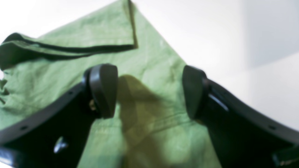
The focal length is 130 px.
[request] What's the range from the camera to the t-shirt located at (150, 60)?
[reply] 11.2 cm.
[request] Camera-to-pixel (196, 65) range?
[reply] Somewhere near 12.3 cm.
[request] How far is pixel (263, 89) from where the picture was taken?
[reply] The depth is 11.1 cm.
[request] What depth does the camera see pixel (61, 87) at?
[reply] Approximately 11.5 cm.
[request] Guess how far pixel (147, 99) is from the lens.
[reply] It's 10.6 cm away.
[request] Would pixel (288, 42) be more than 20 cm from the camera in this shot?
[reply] No
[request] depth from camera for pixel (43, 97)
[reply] About 11.4 cm.
